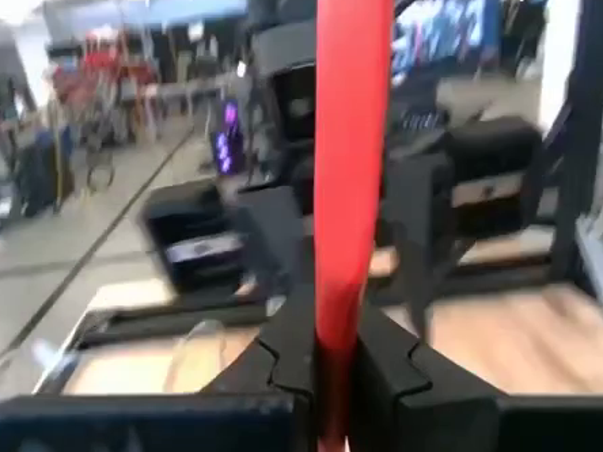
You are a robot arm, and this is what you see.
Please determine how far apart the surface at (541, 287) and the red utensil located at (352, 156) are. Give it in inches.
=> Around 27.5 inches
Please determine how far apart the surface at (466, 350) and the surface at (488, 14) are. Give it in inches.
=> Around 38.3 inches
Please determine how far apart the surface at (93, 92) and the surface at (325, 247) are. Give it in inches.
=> Around 206.6 inches
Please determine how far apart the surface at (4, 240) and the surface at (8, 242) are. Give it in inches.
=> Around 3.0 inches
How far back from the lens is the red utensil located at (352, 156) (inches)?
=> Around 2.6 inches
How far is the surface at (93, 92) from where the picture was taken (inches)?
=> Around 181.1 inches
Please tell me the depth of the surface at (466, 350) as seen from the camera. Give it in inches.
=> Around 21.8 inches
